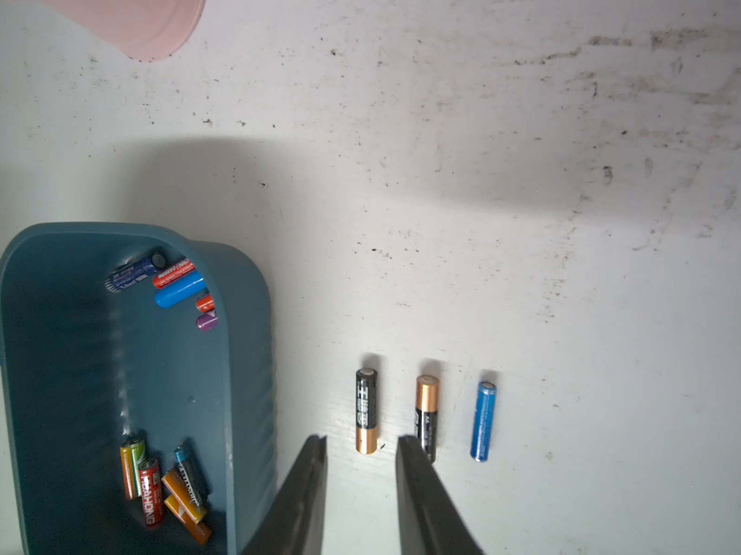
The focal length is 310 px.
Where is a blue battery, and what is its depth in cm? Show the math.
Position in the image: (487, 390)
Opposite edges: (478, 461), (488, 381)
Apparent size = √((488 - 478)² + (461 - 381)²) = 81 px
Real size ≈ 4.5 cm
Distance = focal length · real size / apparent size = 310 · 4.5 / 81 = 17.2 cm
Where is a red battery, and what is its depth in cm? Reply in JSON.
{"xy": [150, 477], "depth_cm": 24.4}
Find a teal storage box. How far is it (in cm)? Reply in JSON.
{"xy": [113, 366], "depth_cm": 24.8}
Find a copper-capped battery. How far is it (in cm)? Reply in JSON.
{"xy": [428, 382], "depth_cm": 18.6}
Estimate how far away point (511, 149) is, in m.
0.172
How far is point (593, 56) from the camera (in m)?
0.159
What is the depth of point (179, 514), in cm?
24.2
